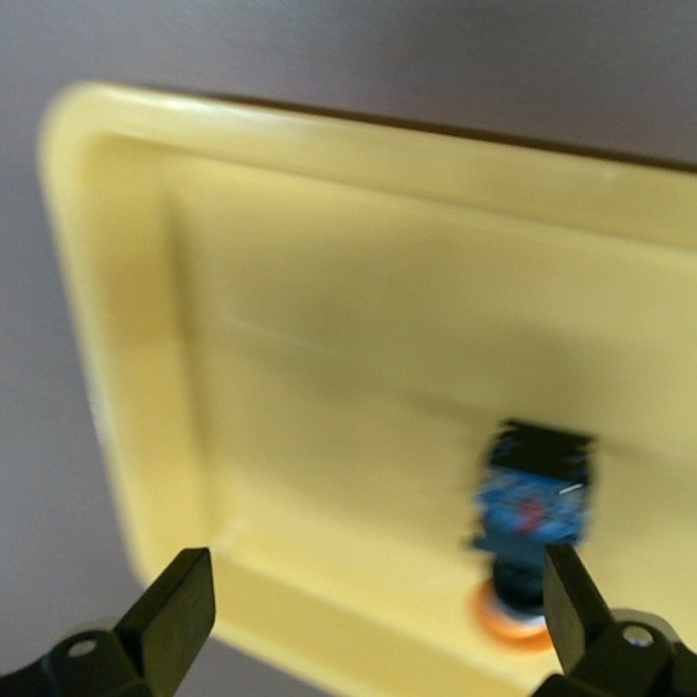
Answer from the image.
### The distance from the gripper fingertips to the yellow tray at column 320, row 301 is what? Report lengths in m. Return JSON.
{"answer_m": 0.093}

